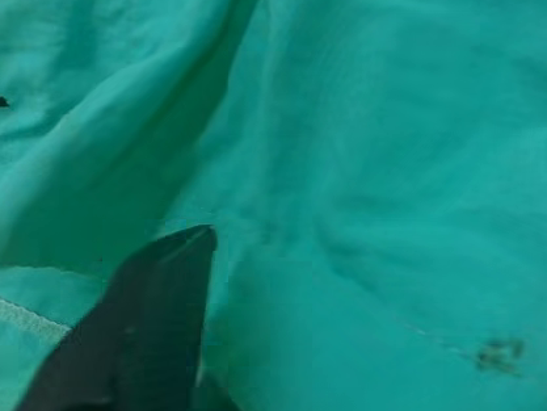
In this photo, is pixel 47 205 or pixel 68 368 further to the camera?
pixel 47 205

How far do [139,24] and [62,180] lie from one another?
3.9cm

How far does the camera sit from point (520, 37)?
80 millimetres

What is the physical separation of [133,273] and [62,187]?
0.038m

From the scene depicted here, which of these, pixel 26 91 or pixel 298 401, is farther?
pixel 26 91

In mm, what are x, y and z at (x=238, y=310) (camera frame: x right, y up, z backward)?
(-7, -20, -99)

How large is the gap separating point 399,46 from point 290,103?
2.3 cm

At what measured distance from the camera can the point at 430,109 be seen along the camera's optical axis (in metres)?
0.087

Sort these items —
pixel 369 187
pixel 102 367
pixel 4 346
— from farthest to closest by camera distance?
pixel 4 346
pixel 369 187
pixel 102 367

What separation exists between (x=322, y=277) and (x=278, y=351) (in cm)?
1.5

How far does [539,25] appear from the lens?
0.259 feet

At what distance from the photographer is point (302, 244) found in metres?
0.097

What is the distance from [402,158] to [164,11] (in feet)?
0.205

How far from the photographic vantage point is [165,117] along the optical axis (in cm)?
10.9

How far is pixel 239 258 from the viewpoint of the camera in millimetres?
102

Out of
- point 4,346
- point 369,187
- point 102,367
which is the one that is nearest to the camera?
point 102,367

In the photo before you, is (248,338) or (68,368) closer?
(68,368)

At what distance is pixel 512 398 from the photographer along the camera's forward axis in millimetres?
65

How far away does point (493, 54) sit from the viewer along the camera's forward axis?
0.272 feet

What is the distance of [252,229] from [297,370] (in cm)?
2.9

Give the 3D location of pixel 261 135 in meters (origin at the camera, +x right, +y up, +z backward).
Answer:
(-0.002, 0.014, -0.102)

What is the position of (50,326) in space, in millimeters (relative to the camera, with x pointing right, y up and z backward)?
(-49, -27, -118)

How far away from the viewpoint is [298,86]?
0.319 ft
